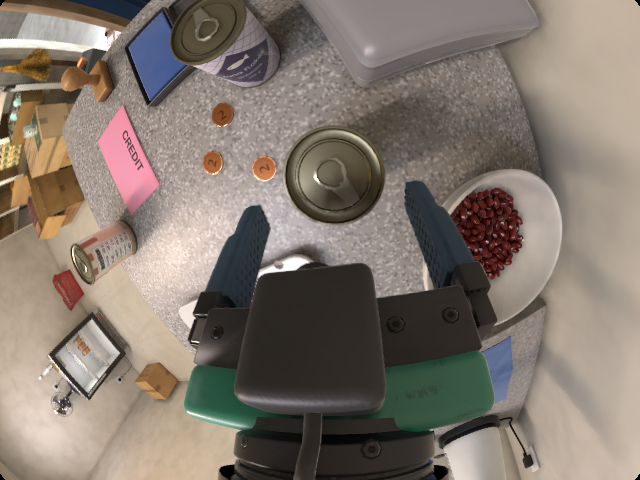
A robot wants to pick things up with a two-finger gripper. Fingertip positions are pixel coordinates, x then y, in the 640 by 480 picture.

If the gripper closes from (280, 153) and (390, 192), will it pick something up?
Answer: Yes

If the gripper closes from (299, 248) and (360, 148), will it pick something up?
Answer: No

